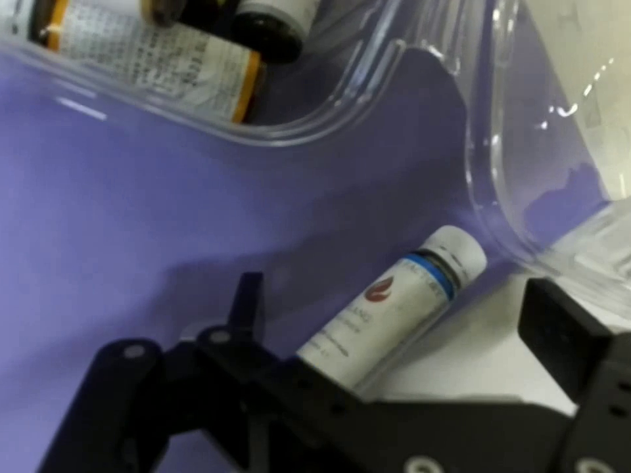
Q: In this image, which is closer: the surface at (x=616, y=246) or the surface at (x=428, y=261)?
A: surface at (x=428, y=261)
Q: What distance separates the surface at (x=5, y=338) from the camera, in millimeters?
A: 140
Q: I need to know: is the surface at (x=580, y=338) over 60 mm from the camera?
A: Yes
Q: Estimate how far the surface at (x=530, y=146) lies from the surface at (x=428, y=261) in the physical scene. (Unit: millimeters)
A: 84
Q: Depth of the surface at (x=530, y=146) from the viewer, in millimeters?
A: 208
